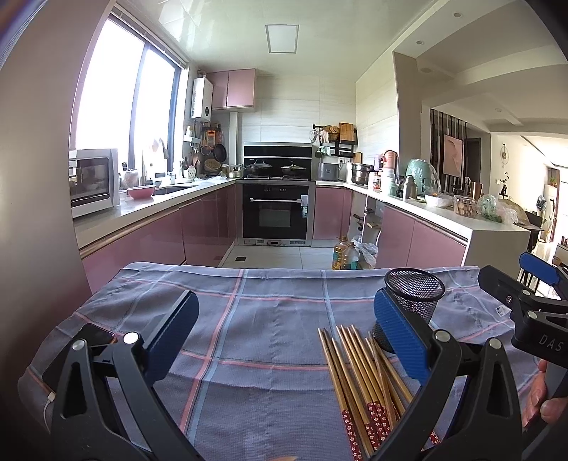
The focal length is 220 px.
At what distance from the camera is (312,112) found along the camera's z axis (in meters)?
2.634

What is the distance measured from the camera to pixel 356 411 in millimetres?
157

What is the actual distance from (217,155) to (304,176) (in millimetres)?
1191

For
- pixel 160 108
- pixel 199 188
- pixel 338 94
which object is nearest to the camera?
pixel 199 188

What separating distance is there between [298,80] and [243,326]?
10.191 ft

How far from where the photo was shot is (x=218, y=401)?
16.7cm

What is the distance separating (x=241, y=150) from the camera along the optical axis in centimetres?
276.9

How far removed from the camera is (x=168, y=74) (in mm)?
1619

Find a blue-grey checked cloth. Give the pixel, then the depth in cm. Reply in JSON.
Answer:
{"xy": [266, 319], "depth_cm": 31.3}

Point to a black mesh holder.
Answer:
(414, 301)

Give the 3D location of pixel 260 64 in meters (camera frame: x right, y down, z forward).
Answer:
(-0.308, -2.021, 2.094)

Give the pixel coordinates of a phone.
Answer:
[96, 335]

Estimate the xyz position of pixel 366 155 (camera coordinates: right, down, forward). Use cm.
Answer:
(97.6, -89.3, 240.8)

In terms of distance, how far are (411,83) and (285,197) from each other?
6.006 feet

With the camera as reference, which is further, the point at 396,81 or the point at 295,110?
the point at 295,110

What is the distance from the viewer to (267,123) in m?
2.682

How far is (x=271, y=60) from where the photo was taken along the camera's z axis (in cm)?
198.0

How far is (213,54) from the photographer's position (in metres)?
1.727

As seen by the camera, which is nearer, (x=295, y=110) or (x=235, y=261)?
(x=235, y=261)

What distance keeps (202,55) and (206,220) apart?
1.896m
